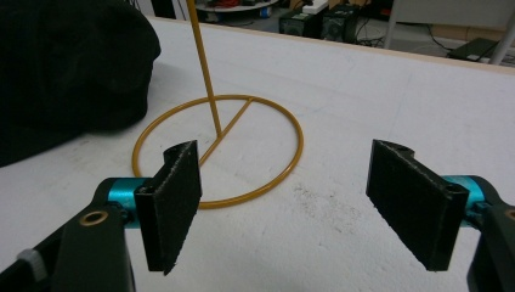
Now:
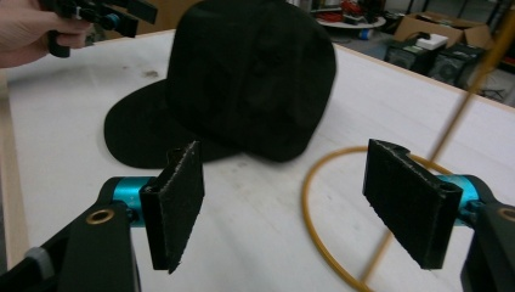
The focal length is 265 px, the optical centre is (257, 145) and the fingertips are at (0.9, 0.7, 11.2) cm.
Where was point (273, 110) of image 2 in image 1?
[84, 84]
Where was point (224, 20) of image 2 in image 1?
[6, 10]
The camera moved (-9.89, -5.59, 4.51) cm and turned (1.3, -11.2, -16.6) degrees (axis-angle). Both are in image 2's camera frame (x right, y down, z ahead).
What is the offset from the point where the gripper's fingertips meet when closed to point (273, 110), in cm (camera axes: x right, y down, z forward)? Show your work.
In image 1: (84, 84)
Lens distortion: small
With the camera's turn undone = (84, 84) rotated by (-1.3, 11.2, 16.6) degrees = (171, 60)
Disparity in x = 171 - 273 = -102 px
Pixels from centre = 171 - 257 = -86 px
Depth = (focal length · move right - pixels from centre · move ahead) / disparity = (265 · (-9.89) - (-86) · 4.51) / (-102) = (-2620.85 - (-387.86)) / (-102) = -2232.99 / (-102) = 21.9 cm
Right of the camera = (x - centre x) · depth / focal length = (273 - 257) · 21.9 / 265 = 1.3 cm
Down from the camera = (y - centre y) · depth / focal length = (110 - 145) · 21.9 / 265 = -2.9 cm
Offset = (right, down, depth) - fingertips = (1.3, -2.9, 21.9) - (0.9, 0.7, 11.2) = (0.4, -3.6, 10.7) cm
Between the fingers? no
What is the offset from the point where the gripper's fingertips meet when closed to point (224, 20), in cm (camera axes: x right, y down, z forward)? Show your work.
In image 1: (6, 10)
Lens distortion: small
With the camera's turn undone = (6, 10) rotated by (-1.3, 11.2, 16.6) degrees = (130, -16)
Disparity in x = 130 - 224 = -94 px
Pixels from centre = 130 - 257 = -127 px
Depth = (focal length · move right - pixels from centre · move ahead) / disparity = (265 · (-9.89) - (-127) · 4.51) / (-94) = (-2620.85 - (-572.77)) / (-94) = -2048.08 / (-94) = 21.8 cm
Right of the camera = (x - centre x) · depth / focal length = (224 - 257) · 21.8 / 265 = -2.7 cm
Down from the camera = (y - centre y) · depth / focal length = (20 - 145) · 21.8 / 265 = -10.3 cm
Offset = (right, down, depth) - fingertips = (-2.7, -10.3, 21.8) - (0.9, 0.7, 11.2) = (-3.6, -11.0, 10.6) cm
Between the fingers? no
